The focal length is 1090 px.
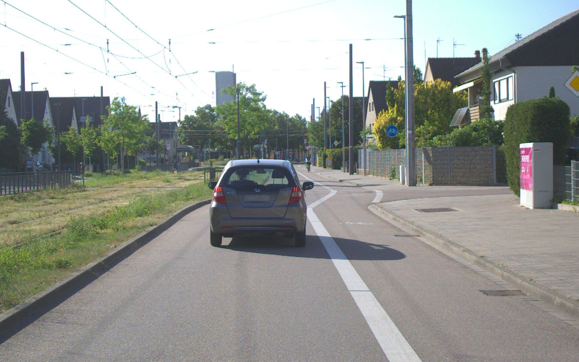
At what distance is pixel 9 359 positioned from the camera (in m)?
8.61

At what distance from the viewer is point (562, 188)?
27324 millimetres

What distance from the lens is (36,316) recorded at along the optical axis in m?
10.3

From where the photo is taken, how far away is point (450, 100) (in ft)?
261

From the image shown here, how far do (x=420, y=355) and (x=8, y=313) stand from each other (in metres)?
4.04

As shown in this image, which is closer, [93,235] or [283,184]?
[283,184]

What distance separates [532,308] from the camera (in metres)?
11.9

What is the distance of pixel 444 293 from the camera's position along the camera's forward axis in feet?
42.5

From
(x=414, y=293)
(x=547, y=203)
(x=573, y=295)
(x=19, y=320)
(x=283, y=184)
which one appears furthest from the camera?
(x=547, y=203)

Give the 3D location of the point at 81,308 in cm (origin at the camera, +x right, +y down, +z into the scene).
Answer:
(-220, 134, 1153)

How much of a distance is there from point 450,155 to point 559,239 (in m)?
34.4

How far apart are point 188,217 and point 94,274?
13.4 meters

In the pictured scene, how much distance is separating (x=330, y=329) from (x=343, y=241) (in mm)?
10434

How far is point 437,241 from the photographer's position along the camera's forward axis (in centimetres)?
2068

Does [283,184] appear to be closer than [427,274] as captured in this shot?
No

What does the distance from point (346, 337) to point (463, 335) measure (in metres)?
1.10

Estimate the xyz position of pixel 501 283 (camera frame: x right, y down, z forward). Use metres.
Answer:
(2.74, 1.32, 14.10)

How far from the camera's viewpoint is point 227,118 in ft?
219

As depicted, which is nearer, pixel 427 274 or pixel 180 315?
pixel 180 315

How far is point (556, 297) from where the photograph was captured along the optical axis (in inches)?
466

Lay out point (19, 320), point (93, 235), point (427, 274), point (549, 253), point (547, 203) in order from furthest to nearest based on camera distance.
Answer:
point (547, 203)
point (93, 235)
point (549, 253)
point (427, 274)
point (19, 320)

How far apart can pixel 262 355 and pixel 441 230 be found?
43.8 feet

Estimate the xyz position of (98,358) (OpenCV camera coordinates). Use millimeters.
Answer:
(-1512, 1396, 8617)
